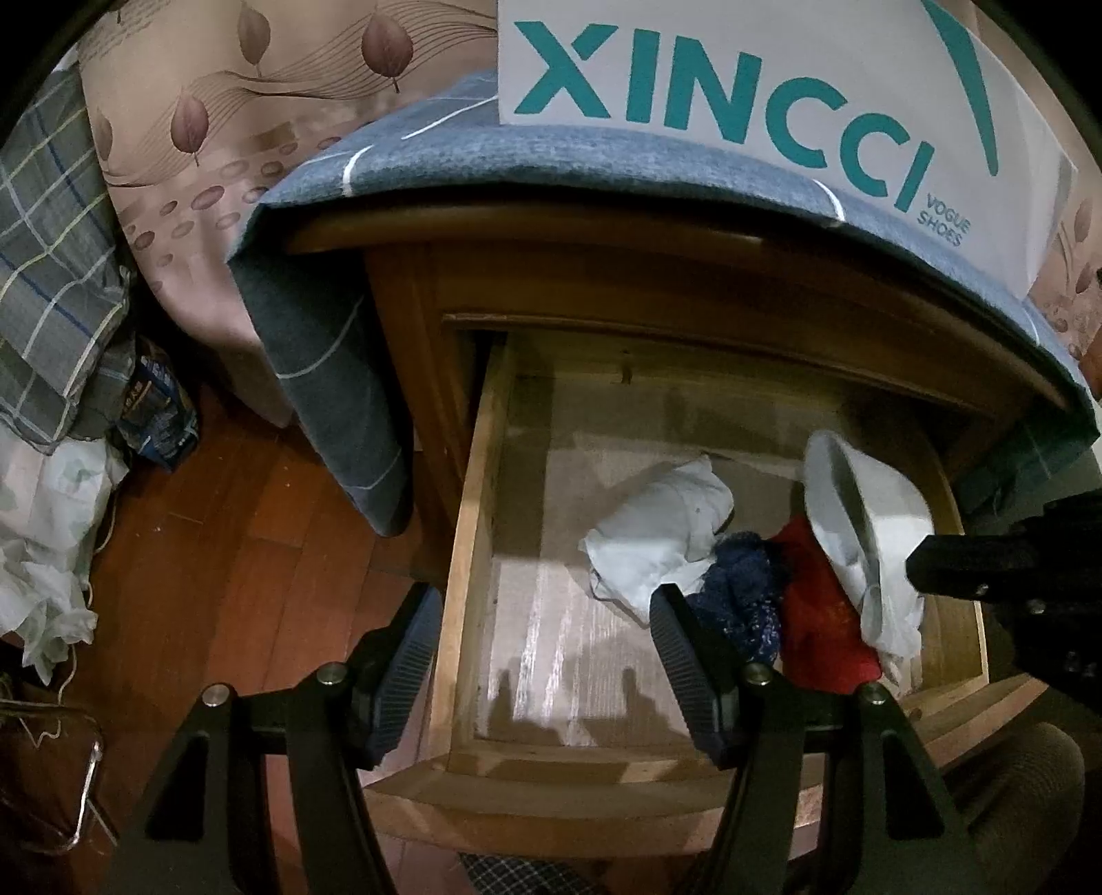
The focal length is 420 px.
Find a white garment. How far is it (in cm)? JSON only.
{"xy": [660, 539], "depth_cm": 23.1}
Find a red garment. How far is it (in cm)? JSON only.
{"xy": [824, 654], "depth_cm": 19.1}
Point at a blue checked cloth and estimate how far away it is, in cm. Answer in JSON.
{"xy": [441, 141], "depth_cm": 8.0}
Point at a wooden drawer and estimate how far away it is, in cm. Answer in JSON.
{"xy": [587, 778], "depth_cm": 14.1}
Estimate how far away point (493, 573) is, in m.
0.256
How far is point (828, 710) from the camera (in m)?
0.061
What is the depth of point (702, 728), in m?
0.070
